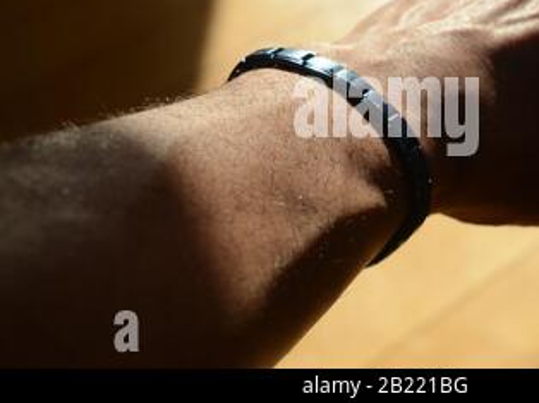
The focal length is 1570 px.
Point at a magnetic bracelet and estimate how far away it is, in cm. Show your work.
Pixel: (373, 115)
Edge pixels: (287, 48), (429, 204)
Size in pixels = sqrt((429 - 287)^2 + (204 - 48)^2) = 211 px
True size ≈ 5.5 cm
Distance from the camera = focal length * true size / size in pixels = 1570 * 5.5 / 211 = 40.9 cm
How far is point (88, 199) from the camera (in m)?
0.357
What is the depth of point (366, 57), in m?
0.443
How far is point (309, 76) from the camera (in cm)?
41.2
